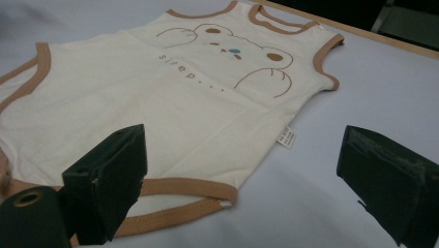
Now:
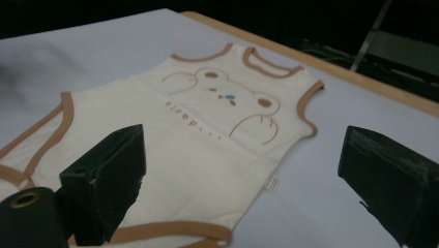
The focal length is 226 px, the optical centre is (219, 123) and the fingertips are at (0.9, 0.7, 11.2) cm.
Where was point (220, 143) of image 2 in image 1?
[223, 95]
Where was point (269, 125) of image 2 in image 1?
[281, 78]
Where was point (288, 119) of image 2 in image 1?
[303, 72]
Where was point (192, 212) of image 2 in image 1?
[188, 168]
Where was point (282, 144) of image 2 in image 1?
[298, 96]
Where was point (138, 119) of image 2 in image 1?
[126, 72]
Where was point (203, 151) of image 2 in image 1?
[202, 103]
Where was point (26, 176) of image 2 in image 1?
out of view
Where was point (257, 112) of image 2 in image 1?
[266, 65]
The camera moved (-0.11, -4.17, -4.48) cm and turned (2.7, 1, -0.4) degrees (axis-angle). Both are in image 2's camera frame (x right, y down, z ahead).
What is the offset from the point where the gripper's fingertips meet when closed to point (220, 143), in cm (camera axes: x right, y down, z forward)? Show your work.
In image 1: (223, 95)
Lens distortion: small
Without the rotation = (223, 95) rotated by (-2.7, -1, 0.4) degrees = (219, 106)
Parallax in y = 106 - 143 = -37 px
Pixels from centre = 106 - 123 = -17 px
Depth = (focal length · move down - pixels from centre · move ahead) / parallax = (226 · (-4.17) - (-17) · (-4.48)) / (-37) = (-942.42 - 76.16) / (-37) = -1018.58 / (-37) = 27.5 cm
Right of the camera = (x - centre x) · depth / focal length = (220 - 219) · 27.5 / 226 = 0.1 cm
Down from the camera = (y - centre y) · depth / focal length = (143 - 123) · 27.5 / 226 = 2.4 cm
Offset = (right, down, depth) - fingertips = (0.1, 2.4, 27.5) - (0.9, 0.7, 11.2) = (-0.8, 1.7, 16.3) cm
Between the fingers? no
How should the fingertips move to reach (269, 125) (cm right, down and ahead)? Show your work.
In image 1: (281, 78)
Lens distortion: small
Without the rotation = (281, 78) rotated by (-2.7, -1, 0.4) degrees = (277, 90)
Parallax in y = 90 - 125 = -35 px
Pixels from centre = 90 - 123 = -33 px
Depth = (focal length · move down - pixels from centre · move ahead) / parallax = (226 · (-4.17) - (-33) · (-4.48)) / (-35) = (-942.42 - 147.84) / (-35) = -1090.26 / (-35) = 31.2 cm
Right of the camera = (x - centre x) · depth / focal length = (269 - 219) · 31.2 / 226 = 6.9 cm
Down from the camera = (y - centre y) · depth / focal length = (125 - 123) · 31.2 / 226 = 0.3 cm
Offset = (right, down, depth) - fingertips = (6.9, 0.3, 31.2) - (0.9, 0.7, 11.2) = (6.0, -0.4, 20.0) cm
Between the fingers? no
